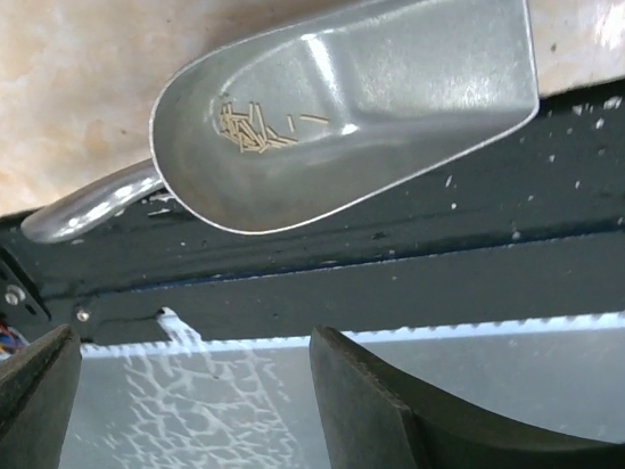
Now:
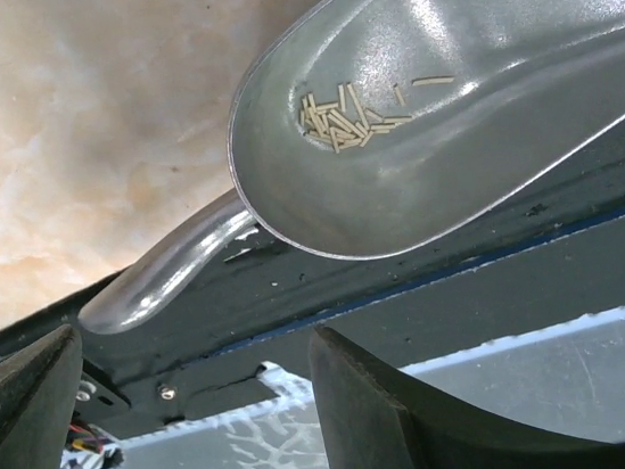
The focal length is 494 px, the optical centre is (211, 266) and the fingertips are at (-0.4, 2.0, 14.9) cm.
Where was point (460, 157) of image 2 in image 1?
[319, 178]
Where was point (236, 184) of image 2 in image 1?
[153, 155]
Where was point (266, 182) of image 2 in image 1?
[180, 160]
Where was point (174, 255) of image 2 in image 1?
[102, 194]
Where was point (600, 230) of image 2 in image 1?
[416, 262]
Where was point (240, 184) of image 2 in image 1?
[156, 156]
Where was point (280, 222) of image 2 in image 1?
[182, 191]
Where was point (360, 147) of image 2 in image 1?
[258, 153]
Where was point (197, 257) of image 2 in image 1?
[119, 201]
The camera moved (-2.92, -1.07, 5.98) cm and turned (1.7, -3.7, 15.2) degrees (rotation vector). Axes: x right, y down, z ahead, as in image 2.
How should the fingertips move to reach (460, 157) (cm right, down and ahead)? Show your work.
Match in image 1: (319, 178)
Lens distortion: small
Without the rotation = (319, 178) rotated by (-1.7, 3.7, -15.2) degrees = (326, 162)
Disparity in x = 326 - 460 = -134 px
Pixels from centre = 326 - 211 = 115 px
Depth = (focal length * move right - pixels from centre * move ahead) / disparity = (494 * (-2.92) - 115 * 5.98) / (-134) = (-1442.48 - 687.7) / (-134) = -2130.18 / (-134) = 15.9 cm
Right of the camera = (x - centre x) * depth / focal length = (460 - 211) * 15.9 / 494 = 8.0 cm
Down from the camera = (y - centre y) * depth / focal length = (157 - 266) * 15.9 / 494 = -3.5 cm
Offset = (right, down, depth) - fingertips = (8.0, -3.5, 15.9) - (-0.4, 2.0, 14.9) = (8.4, -5.5, 1.0) cm
Would closing now pinch that exact spot? no
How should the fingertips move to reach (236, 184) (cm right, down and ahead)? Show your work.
Match in image 1: (153, 155)
Lens distortion: small
Without the rotation = (153, 155) rotated by (-1.7, 3.7, -15.2) degrees = (160, 185)
Disparity in x = 160 - 236 = -76 px
Pixels from centre = 160 - 211 = -51 px
Depth = (focal length * move right - pixels from centre * move ahead) / disparity = (494 * (-2.92) - (-51) * 5.98) / (-76) = (-1442.48 - (-304.98)) / (-76) = -1137.5 / (-76) = 15.0 cm
Right of the camera = (x - centre x) * depth / focal length = (236 - 211) * 15.0 / 494 = 0.8 cm
Down from the camera = (y - centre y) * depth / focal length = (184 - 266) * 15.0 / 494 = -2.5 cm
Offset = (right, down, depth) - fingertips = (0.8, -2.5, 15.0) - (-0.4, 2.0, 14.9) = (1.2, -4.5, 0.1) cm
Would closing now pinch that exact spot? no
